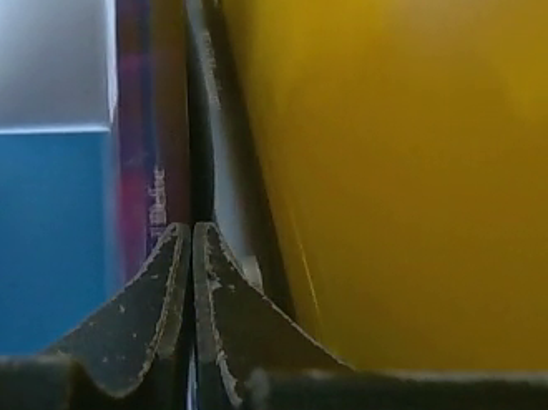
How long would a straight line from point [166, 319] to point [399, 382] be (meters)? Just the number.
0.060
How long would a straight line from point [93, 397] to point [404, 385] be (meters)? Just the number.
0.017
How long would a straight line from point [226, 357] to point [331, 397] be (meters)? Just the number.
0.045
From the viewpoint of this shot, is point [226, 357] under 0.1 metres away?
Yes.
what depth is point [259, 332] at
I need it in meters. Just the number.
0.088
